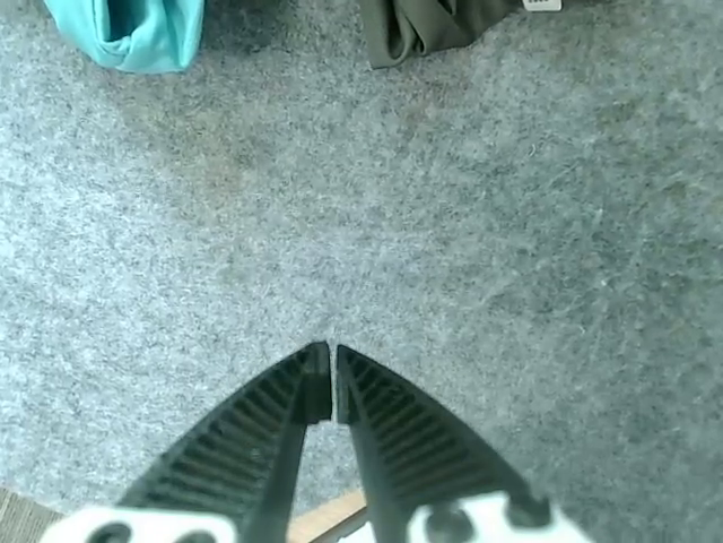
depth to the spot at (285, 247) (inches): 9
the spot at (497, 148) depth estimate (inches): 9
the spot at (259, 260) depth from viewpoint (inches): 9
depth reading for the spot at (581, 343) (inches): 9
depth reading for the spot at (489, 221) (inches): 9
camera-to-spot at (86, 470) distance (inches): 10
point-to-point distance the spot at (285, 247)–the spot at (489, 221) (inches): 4
